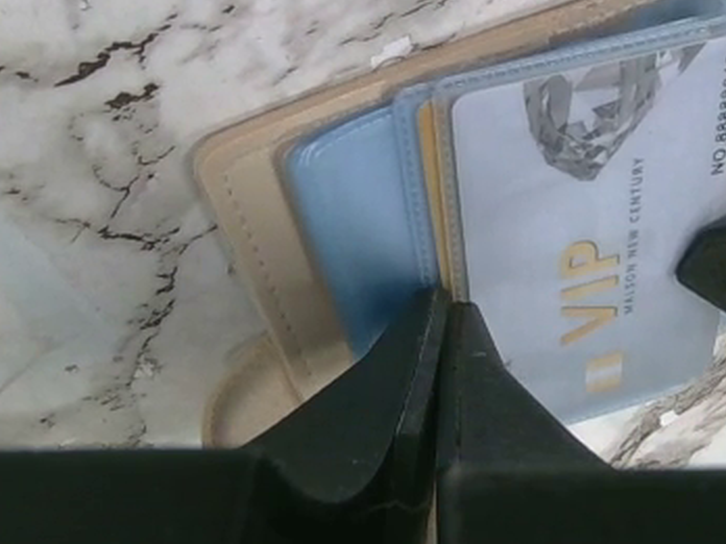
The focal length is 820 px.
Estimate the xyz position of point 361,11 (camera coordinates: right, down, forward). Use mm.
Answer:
(0, -38, 117)

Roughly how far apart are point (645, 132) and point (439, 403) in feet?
0.224

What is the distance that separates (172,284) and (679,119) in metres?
0.090

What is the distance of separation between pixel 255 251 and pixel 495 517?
4.23 inches

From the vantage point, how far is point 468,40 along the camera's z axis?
0.125 m

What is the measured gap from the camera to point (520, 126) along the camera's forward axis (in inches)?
5.14

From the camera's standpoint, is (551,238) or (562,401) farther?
(562,401)

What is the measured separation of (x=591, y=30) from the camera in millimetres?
130

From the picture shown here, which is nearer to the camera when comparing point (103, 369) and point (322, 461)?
point (322, 461)

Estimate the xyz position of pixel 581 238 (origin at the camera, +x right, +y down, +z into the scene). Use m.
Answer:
(0.041, -0.006, 0.150)

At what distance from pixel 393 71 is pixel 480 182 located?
0.083ft

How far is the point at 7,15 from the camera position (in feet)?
0.338

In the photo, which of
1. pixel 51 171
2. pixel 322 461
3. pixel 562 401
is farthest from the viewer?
pixel 562 401

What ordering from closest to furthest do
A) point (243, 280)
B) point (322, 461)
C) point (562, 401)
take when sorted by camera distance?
point (322, 461) < point (243, 280) < point (562, 401)

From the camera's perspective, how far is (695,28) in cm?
12.9

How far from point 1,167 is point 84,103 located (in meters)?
0.014

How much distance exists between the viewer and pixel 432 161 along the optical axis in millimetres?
132

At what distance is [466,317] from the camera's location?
0.130 meters

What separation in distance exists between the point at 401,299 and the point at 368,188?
2.6 cm

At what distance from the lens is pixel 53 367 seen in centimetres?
13.9

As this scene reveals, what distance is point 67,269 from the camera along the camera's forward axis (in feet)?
0.422

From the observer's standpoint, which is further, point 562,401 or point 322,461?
point 562,401

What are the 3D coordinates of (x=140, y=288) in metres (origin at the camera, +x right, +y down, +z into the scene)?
(-0.034, 0.002, 0.135)
